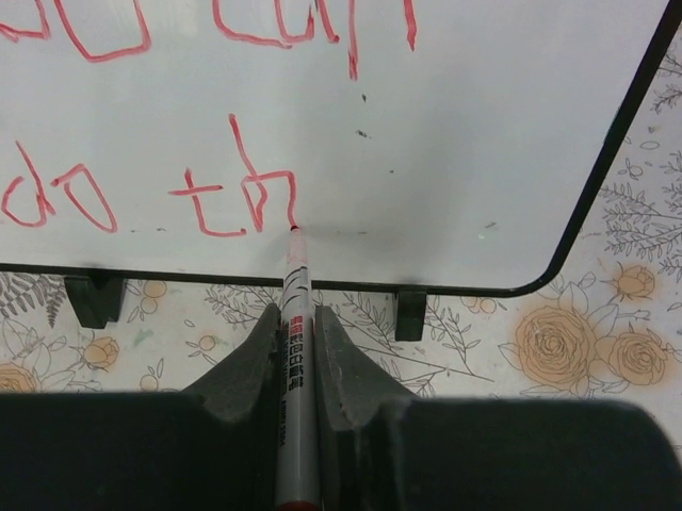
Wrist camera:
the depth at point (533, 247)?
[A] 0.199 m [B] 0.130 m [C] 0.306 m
A
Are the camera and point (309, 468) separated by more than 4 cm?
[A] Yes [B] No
A
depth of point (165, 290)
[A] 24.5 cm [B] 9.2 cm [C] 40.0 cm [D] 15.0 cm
A
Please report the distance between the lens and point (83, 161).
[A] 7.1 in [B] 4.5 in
A
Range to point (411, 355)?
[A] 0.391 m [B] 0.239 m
B
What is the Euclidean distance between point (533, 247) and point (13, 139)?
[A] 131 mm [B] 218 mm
B
